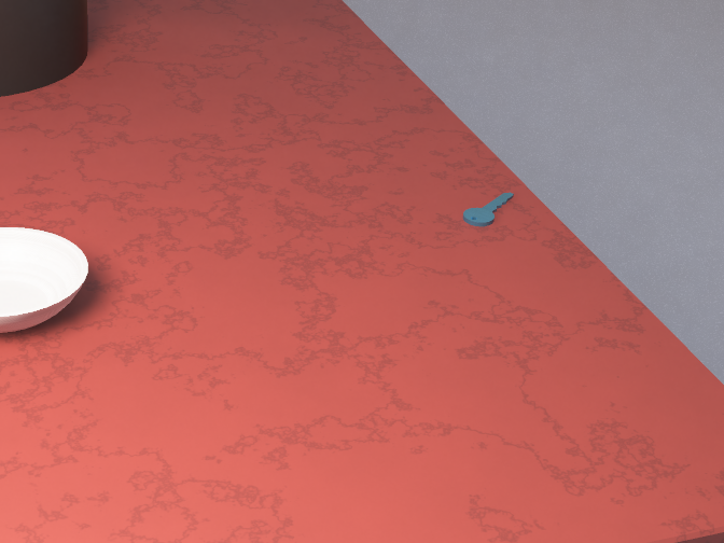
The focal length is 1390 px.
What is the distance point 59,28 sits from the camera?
42.31 inches

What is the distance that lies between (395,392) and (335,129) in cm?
33.7

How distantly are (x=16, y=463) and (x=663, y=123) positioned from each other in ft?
7.271

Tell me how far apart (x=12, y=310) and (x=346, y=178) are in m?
0.278

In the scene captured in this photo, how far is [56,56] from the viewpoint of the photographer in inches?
42.63

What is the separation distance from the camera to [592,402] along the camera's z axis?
2.518 ft

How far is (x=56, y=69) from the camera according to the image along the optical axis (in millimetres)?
1088

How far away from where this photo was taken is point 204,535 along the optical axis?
0.653 meters

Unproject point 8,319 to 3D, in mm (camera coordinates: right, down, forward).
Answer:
(-193, 26, 756)

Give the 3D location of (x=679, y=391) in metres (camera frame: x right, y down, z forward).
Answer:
(0.177, 0.067, 0.782)

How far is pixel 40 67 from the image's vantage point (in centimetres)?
107.3

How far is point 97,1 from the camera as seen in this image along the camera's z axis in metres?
1.252

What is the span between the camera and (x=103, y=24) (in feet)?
3.955

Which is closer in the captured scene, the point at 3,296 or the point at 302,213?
the point at 3,296

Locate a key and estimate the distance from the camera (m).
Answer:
(486, 211), 0.945 m

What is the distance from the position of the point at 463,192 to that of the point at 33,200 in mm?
294
